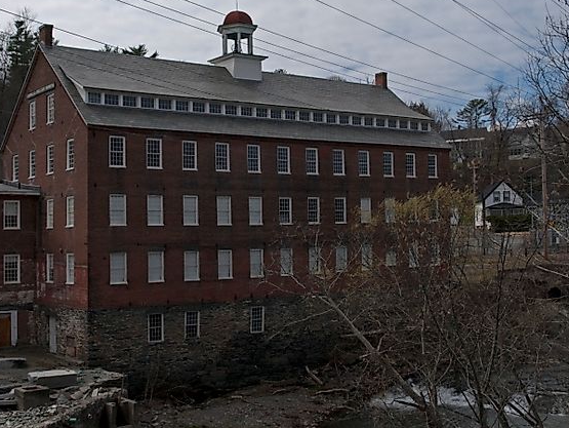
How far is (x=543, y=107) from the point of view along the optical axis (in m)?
10.4

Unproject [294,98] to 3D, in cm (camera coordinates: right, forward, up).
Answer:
(55, 4166, 628)

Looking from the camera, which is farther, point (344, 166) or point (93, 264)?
point (344, 166)

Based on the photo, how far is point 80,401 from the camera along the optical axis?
24.4 metres

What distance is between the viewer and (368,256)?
4030cm

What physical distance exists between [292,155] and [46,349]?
15.1m

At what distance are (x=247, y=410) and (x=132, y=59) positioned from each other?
18.2 metres

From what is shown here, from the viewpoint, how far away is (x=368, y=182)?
138ft

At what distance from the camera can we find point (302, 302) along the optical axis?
37701mm

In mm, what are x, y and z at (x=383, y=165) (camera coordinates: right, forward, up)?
(5467, 42762, 2665)

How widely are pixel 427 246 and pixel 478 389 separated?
1520 cm

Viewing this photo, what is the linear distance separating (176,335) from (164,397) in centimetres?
295

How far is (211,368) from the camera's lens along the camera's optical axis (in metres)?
34.3

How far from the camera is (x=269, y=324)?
36.8 meters

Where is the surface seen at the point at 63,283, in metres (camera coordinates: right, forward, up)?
(-9.66, 33.12, -3.05)

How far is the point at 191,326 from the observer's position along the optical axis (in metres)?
34.2

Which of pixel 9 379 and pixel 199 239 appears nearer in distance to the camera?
pixel 9 379

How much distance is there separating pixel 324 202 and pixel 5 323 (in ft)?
54.8

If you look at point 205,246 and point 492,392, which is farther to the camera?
point 205,246

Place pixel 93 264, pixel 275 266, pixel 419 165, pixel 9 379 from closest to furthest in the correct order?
pixel 9 379
pixel 93 264
pixel 275 266
pixel 419 165

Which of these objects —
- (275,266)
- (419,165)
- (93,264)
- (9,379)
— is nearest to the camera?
(9,379)

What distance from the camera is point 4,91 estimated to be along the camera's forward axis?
5950 cm

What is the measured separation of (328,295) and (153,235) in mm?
20811
